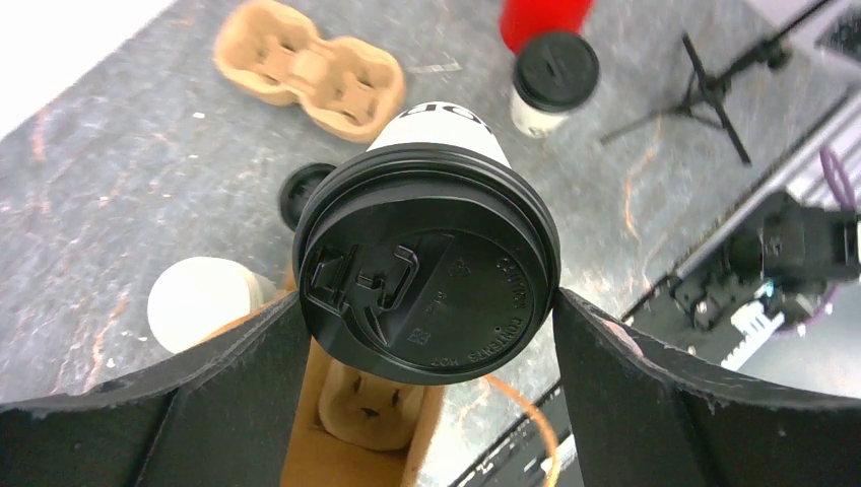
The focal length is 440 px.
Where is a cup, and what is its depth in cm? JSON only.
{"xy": [554, 80], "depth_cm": 44.5}
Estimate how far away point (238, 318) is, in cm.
39.0
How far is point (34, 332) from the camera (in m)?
0.532
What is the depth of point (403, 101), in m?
0.564
